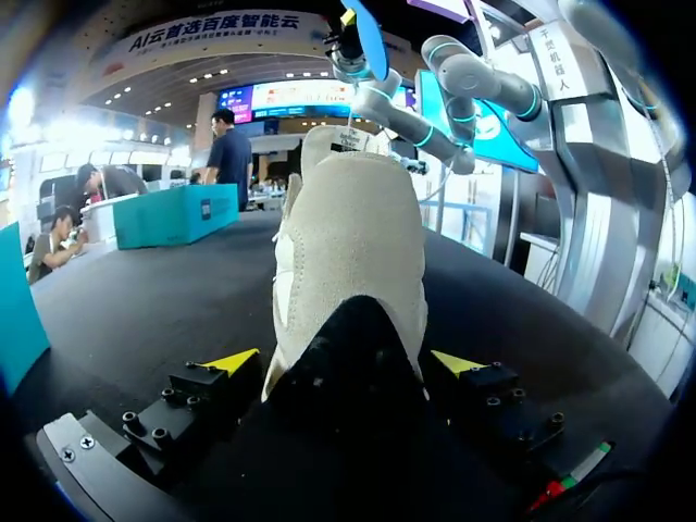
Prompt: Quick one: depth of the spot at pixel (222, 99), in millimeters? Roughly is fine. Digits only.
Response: 5170

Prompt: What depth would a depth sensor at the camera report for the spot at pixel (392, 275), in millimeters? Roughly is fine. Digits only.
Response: 75

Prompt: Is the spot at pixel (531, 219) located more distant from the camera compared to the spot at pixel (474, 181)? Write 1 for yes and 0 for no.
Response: 0

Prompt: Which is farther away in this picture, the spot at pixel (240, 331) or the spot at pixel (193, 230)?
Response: spot at pixel (193, 230)

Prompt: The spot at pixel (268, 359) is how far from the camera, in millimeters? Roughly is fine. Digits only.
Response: 146

